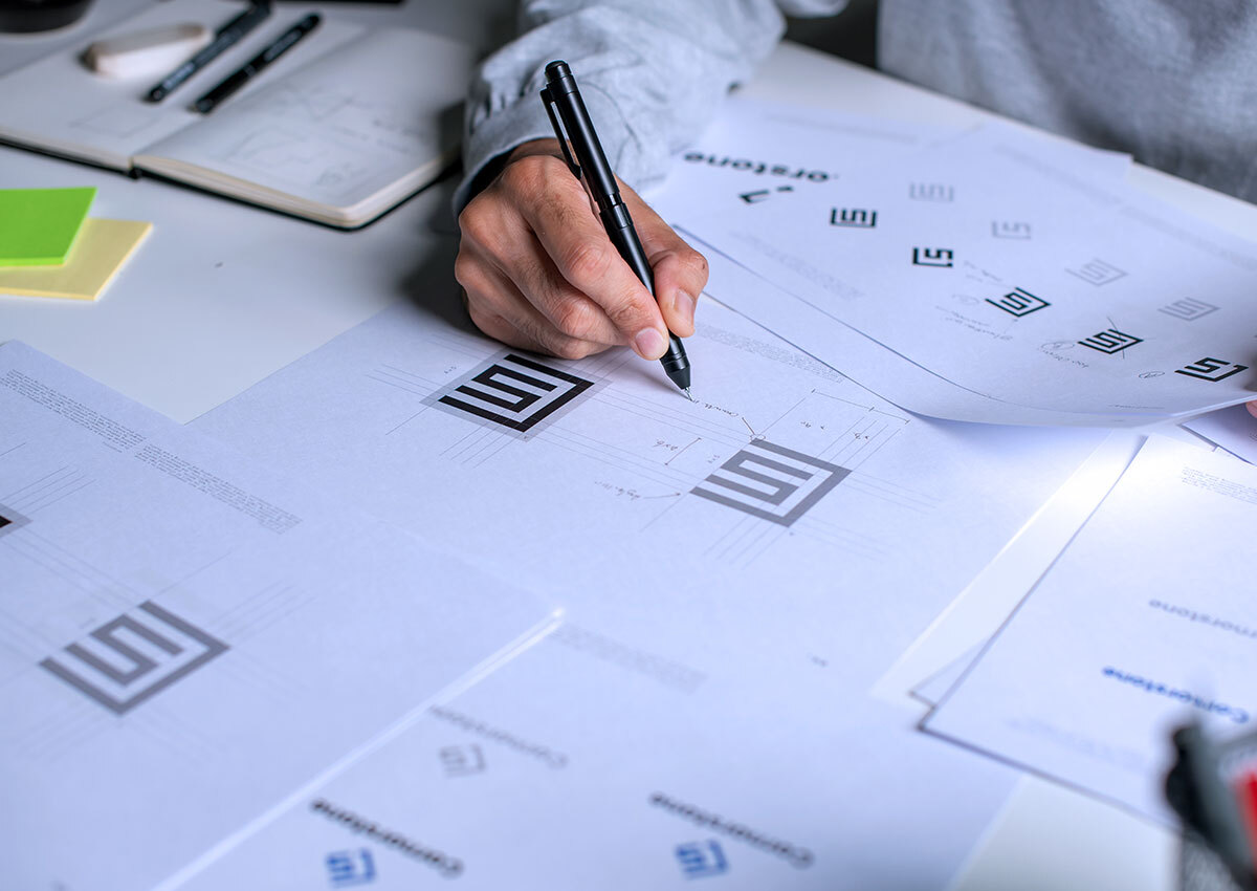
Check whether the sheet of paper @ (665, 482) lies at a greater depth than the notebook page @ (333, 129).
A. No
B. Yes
A
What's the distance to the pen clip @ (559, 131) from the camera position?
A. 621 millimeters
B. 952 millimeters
A
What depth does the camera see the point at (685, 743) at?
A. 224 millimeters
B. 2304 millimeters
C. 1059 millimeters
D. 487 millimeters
D
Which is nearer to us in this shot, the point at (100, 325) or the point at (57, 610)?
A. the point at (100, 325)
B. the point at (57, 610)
B
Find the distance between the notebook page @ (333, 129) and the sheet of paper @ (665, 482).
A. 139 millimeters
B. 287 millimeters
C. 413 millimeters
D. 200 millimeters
B
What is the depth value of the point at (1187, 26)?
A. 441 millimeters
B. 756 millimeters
B
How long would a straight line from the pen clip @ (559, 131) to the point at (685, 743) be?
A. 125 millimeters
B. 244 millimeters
B
